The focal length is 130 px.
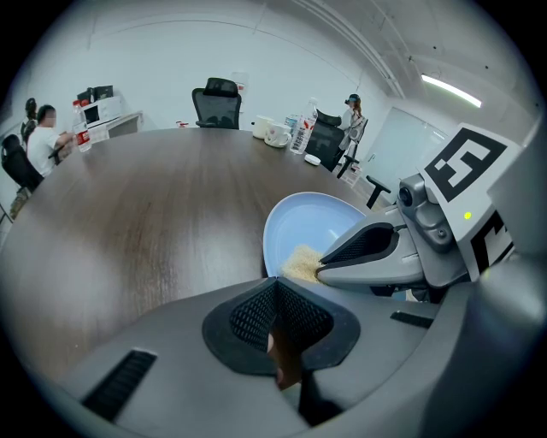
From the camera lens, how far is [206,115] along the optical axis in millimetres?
1017

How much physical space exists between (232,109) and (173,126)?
1329 mm

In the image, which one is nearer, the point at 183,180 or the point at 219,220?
the point at 219,220

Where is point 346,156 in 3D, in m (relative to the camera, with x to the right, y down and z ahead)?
(0.798, -0.665, 1.273)

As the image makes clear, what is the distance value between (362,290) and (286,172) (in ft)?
1.095

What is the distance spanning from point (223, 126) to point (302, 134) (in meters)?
1.193

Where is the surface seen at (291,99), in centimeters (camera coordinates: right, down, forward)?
(31.3, -232.9, 206.0)

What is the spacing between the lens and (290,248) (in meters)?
0.179

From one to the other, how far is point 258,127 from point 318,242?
0.562m

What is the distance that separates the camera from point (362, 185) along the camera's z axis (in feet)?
10.900

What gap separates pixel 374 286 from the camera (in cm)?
8.2

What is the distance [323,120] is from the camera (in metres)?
1.409

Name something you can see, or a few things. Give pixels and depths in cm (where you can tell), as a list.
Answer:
- seated person (43, 141)
- plate (316, 223): 23.2 cm

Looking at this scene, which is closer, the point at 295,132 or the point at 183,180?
the point at 183,180

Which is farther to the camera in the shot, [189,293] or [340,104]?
[340,104]

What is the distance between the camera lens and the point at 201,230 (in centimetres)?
16.6

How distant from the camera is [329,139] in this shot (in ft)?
4.884

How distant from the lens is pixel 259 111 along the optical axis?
2015 millimetres
